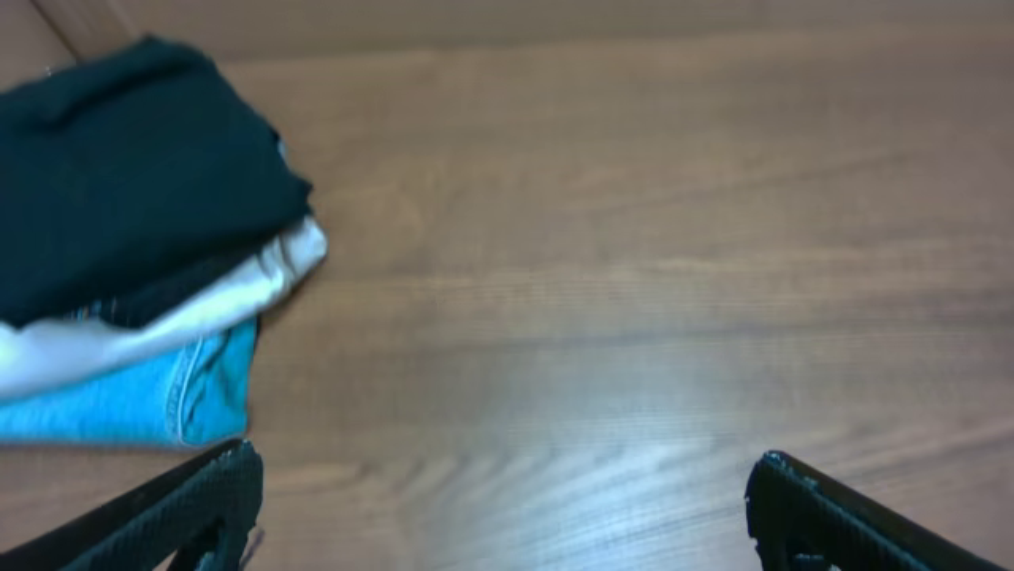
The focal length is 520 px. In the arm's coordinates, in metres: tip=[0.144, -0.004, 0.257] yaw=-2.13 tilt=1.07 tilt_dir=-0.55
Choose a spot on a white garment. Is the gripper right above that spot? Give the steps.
White garment: at (57, 351)
Going straight down, the gripper lands: below the picture
Gap right in the picture ≈ -0.307 m
Gap up in the picture ≈ 0.132 m
Picture right, in the arm's axes = (cos(yaw), sin(yaw)) = (cos(-2.13), sin(-2.13)) = (-0.531, -0.848)
Picture up, in the arm's axes = (-sin(yaw), cos(yaw)) = (0.848, -0.531)
Move = gap right × picture right + gap up × picture up = -0.307 × (-0.531, -0.848) + 0.132 × (0.848, -0.531) = (0.275, 0.190) m
New position = tip + move = (0.144, -0.004) + (0.275, 0.190) = (0.419, 0.186) m
Distance to move = √(0.275² + 0.190²) = 0.334 m
Lined up (within 0.02 m)? 0.334 ≥ 0.02, so no
